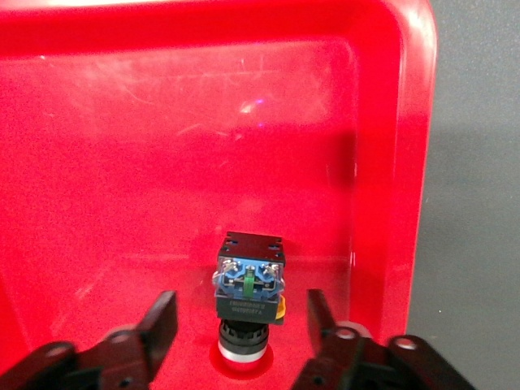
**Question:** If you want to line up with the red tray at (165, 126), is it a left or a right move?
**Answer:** For the red tray at (165, 126), it's left.

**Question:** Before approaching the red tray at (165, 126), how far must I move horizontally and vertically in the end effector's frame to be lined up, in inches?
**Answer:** You'd move 1.6 inches to the left and 3.9 inches up.

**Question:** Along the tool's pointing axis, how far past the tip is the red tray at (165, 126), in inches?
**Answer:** 0.4 inches.

